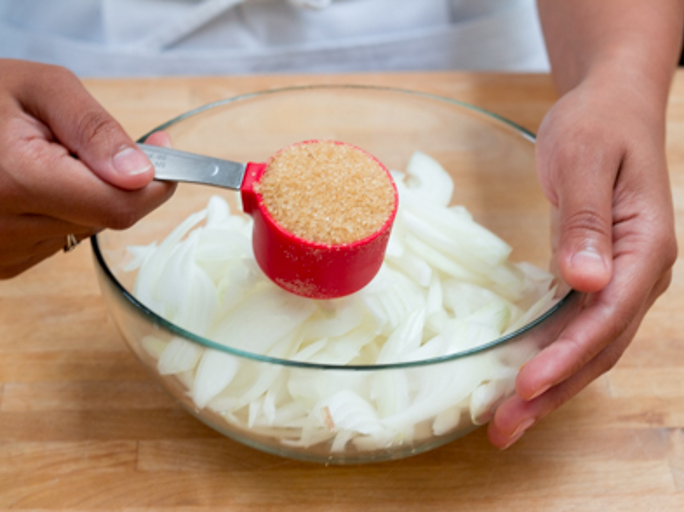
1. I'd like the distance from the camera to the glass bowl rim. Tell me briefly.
520 mm, roughly.
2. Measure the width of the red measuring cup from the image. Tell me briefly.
About 73 mm, judging by the image.
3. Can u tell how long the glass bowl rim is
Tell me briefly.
About 214 mm, I think.
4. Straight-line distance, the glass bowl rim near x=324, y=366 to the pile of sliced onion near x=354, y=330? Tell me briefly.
They're about 94 mm apart.
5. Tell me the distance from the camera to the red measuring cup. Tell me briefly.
Roughly 575 mm from the viewpoint.
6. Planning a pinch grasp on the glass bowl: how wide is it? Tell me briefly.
I'd put it at 217 mm.
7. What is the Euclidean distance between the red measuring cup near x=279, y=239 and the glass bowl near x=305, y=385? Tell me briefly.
Looks like 76 mm.
